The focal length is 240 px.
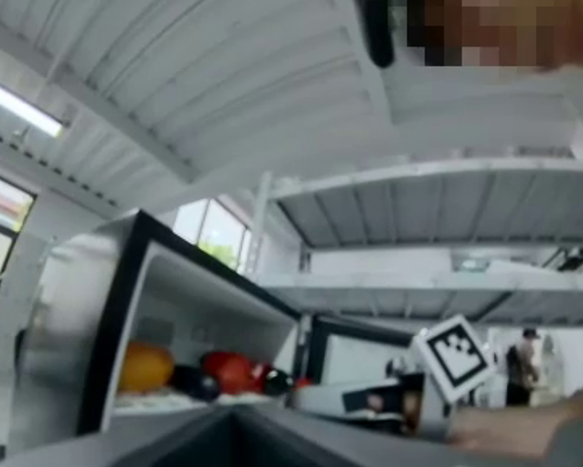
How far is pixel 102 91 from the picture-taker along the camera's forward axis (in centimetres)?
159.6

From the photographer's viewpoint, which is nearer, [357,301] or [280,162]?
[357,301]

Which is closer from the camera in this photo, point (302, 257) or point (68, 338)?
point (68, 338)

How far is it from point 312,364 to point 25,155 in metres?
4.04

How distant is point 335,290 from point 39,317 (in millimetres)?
816

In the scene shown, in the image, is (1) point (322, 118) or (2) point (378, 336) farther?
(1) point (322, 118)

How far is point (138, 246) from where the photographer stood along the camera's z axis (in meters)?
0.18

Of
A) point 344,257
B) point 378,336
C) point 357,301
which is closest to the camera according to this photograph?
point 378,336

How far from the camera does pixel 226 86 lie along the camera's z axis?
5.629 ft

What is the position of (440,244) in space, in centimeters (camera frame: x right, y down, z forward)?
(82.2, 3.7, 132.3)

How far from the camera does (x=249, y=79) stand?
65.88 inches

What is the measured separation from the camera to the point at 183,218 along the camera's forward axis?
441.6 cm

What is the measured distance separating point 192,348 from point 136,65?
6.725 ft

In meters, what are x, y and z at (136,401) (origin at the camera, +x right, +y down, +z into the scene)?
(-0.149, 0.166, 0.171)

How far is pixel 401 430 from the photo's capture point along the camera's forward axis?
175 millimetres

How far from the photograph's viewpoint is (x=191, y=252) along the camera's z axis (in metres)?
0.24

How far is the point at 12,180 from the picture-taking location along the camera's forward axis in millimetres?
1939

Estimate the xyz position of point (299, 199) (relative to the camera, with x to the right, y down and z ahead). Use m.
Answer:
(0.039, -0.158, 1.172)

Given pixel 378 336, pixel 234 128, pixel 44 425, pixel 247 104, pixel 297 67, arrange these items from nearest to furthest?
pixel 44 425, pixel 378 336, pixel 297 67, pixel 247 104, pixel 234 128

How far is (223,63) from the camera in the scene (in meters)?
1.55

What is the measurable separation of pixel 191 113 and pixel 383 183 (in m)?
1.71

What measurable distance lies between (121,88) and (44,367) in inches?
89.50

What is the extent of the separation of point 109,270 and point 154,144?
243.9 cm
